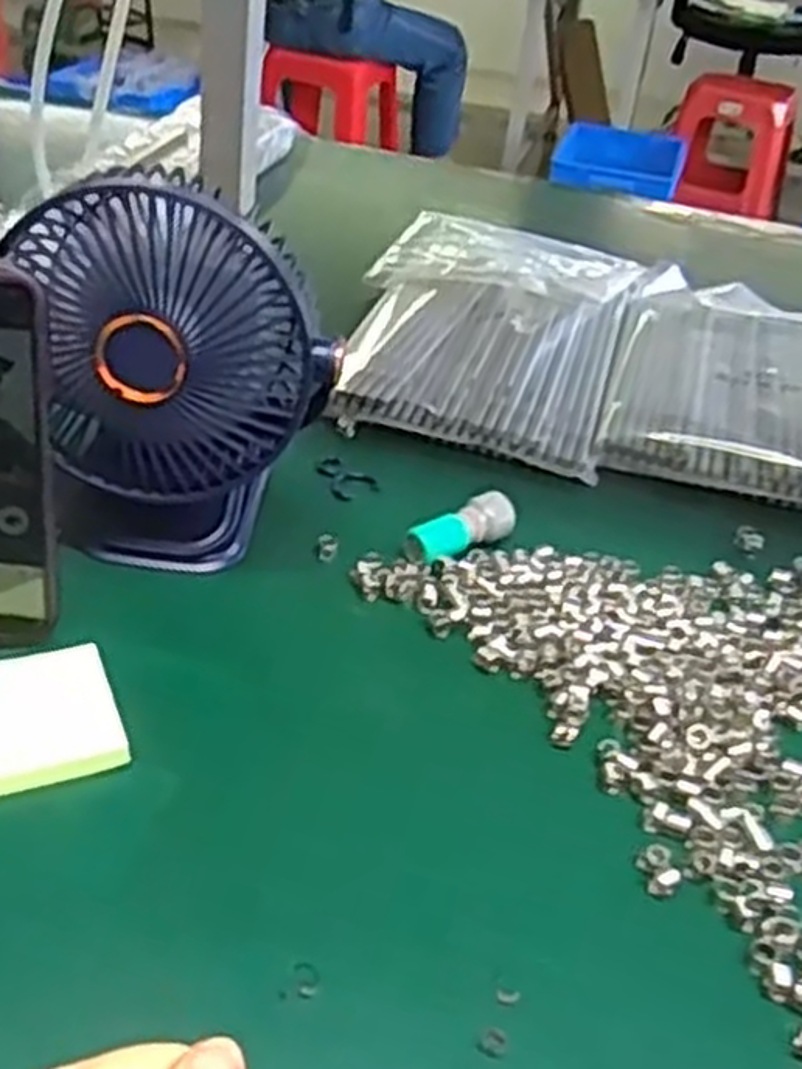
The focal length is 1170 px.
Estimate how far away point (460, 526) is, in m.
0.60
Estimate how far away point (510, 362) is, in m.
0.81
